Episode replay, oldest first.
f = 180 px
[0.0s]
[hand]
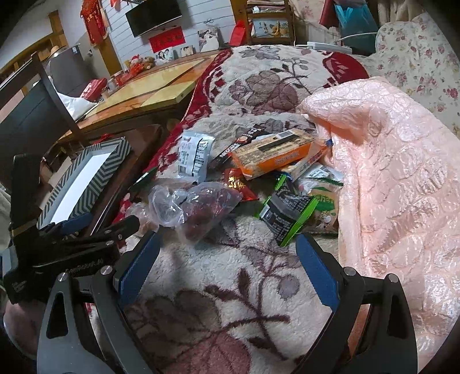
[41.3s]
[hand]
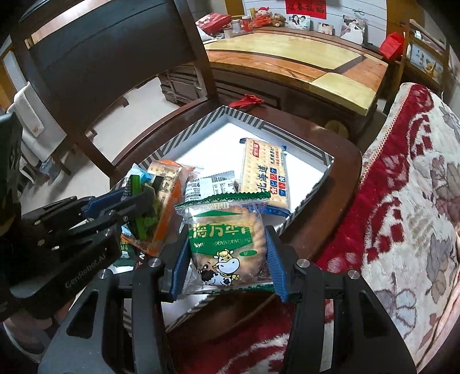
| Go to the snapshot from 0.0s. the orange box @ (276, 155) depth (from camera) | 8.0 inches |
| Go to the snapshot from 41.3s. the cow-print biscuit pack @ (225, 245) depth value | 3.9 inches |
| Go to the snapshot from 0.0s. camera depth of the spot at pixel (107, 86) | 45.3 inches |
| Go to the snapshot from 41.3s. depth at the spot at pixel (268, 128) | 10.3 inches |
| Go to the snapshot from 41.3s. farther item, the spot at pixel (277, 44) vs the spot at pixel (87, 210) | the spot at pixel (277, 44) |
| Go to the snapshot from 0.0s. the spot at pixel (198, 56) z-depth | 52.7 inches |
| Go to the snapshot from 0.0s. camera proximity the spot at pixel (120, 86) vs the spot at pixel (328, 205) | the spot at pixel (328, 205) |
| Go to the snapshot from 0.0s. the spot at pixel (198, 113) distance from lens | 17.3 inches |
